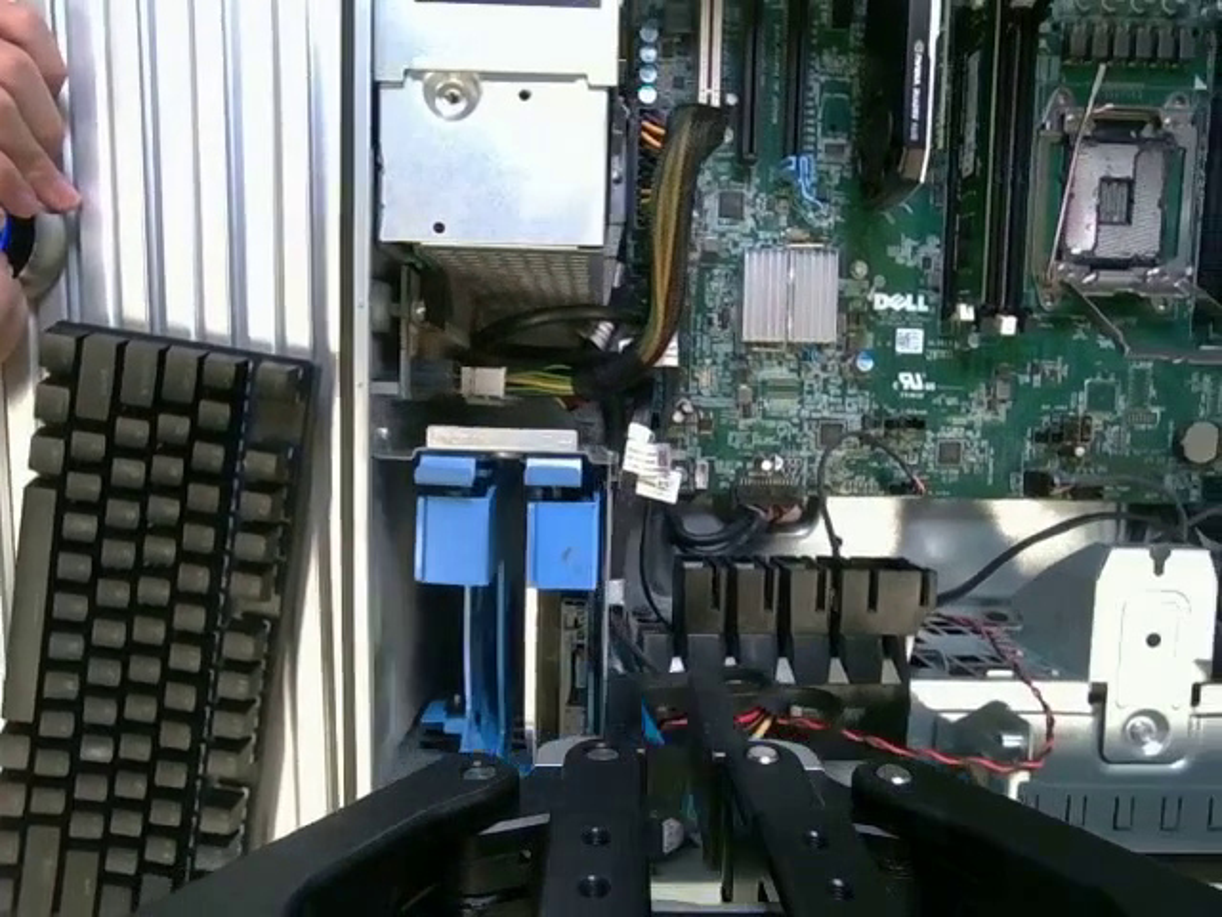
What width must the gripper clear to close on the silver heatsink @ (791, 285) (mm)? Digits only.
43
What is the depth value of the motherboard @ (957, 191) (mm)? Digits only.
348
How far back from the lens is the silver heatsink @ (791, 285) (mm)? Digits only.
348
